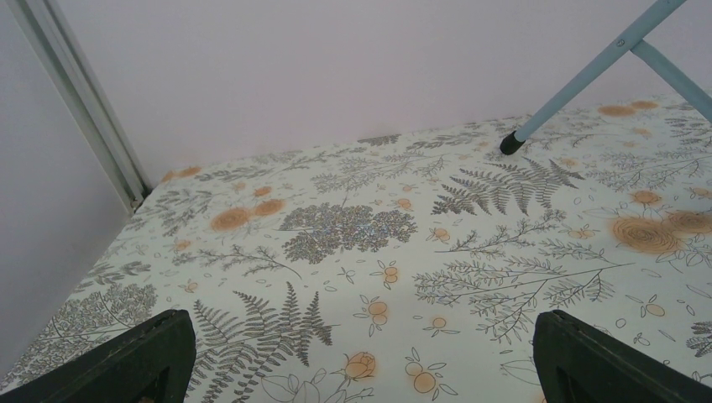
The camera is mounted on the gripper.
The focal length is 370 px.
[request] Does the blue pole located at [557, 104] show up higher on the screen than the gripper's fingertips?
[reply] Yes.
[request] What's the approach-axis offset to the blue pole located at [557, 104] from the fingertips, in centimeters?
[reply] 27.1 cm forward.
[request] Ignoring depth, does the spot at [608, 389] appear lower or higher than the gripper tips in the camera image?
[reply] In the camera image, the spot at [608, 389] appears lower than the gripper tips.
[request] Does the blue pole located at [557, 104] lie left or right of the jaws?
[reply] For the blue pole located at [557, 104], it's right.
